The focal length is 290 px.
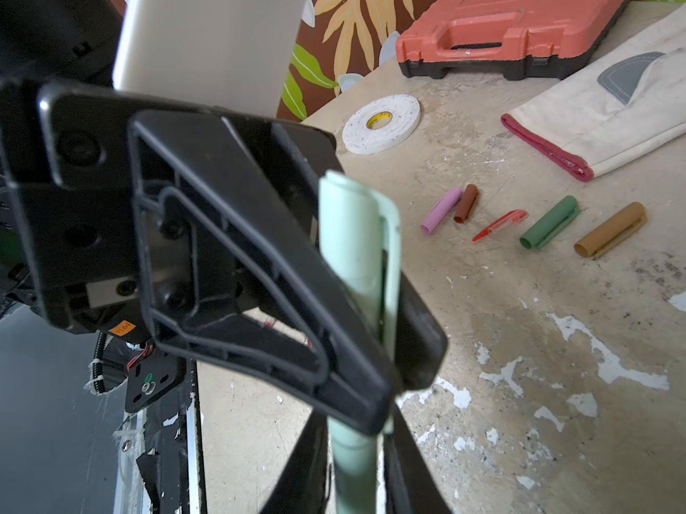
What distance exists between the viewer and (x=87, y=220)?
7.6cm

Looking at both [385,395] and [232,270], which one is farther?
[232,270]

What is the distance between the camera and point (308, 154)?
0.087 m

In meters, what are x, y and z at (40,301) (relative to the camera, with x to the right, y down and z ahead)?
(-0.085, 0.012, 0.083)

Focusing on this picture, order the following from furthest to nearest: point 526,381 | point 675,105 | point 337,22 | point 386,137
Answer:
point 337,22
point 386,137
point 675,105
point 526,381

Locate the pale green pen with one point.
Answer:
(352, 462)

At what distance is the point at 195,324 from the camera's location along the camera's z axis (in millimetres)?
84

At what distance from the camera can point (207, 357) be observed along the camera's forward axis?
81 mm

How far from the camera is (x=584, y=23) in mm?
298

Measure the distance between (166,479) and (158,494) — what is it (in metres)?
0.011

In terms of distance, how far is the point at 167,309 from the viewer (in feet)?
0.275

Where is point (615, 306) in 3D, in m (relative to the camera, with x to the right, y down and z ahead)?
(0.192, 0.033, 0.199)

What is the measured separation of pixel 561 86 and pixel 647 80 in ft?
0.234

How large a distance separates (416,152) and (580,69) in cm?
20.1

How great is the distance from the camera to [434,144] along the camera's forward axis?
0.370m

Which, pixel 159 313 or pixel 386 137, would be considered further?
pixel 386 137

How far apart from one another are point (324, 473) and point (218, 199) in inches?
2.89

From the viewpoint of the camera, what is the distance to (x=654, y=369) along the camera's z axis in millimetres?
174
